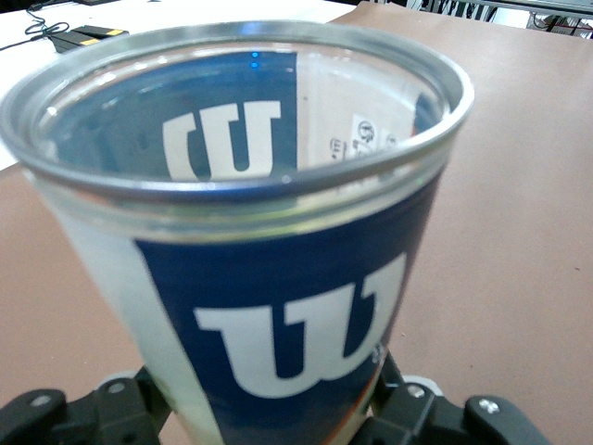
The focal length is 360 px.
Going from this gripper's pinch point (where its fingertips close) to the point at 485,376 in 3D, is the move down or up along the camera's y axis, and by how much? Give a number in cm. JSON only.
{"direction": "down", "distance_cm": 3.9}

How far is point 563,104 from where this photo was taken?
574 mm

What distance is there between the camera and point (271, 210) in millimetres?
62

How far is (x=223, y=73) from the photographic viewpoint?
13.0cm

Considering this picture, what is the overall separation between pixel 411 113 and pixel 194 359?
92 mm

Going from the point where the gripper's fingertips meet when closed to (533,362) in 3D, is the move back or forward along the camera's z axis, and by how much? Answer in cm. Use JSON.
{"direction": "forward", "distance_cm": 8.5}

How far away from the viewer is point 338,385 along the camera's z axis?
0.318 feet

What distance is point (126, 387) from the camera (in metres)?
0.11

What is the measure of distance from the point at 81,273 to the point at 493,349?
324 mm

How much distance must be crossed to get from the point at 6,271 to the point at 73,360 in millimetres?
115

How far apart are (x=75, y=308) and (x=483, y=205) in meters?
0.39

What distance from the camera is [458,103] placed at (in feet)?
0.28

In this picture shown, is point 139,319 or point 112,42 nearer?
point 139,319

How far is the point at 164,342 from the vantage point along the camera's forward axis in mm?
83

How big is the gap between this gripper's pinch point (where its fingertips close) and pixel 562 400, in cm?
19.8

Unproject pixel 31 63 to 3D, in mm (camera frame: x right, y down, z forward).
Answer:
(-463, -282, 616)

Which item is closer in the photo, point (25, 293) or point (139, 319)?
point (139, 319)

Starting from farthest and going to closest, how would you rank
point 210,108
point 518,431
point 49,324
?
point 49,324 > point 210,108 > point 518,431

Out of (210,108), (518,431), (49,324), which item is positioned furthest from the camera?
(49,324)

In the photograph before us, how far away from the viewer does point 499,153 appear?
1.495 ft

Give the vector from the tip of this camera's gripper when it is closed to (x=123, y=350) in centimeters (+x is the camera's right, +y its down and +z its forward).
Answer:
(-11.0, 2.3, 8.0)

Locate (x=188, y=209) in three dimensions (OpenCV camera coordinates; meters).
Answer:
(-0.019, -0.003, 0.061)

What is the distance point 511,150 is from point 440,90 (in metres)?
0.44

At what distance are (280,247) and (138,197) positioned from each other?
26 mm

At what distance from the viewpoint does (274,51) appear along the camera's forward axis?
13.0 cm

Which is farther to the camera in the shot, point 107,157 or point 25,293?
point 25,293

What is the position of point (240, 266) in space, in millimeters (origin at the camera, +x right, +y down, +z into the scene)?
(-11, 7, 66)
